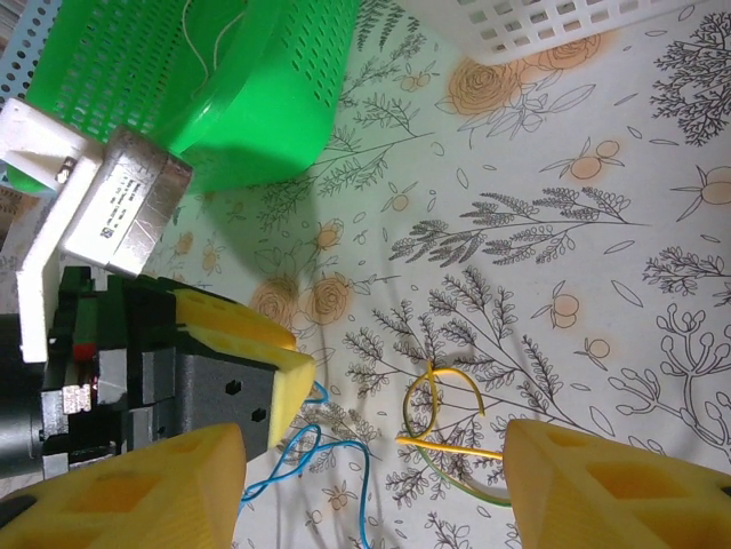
If you counted objects on each side of the photo's vertical midline, which side's count, right or left, would include the green basket at <118, 63>?
Answer:
Left.
Hit the green basket at <118, 63> sideways toward the farthest side edge of the frame. Which way is that, left or right?
Answer:
Right.
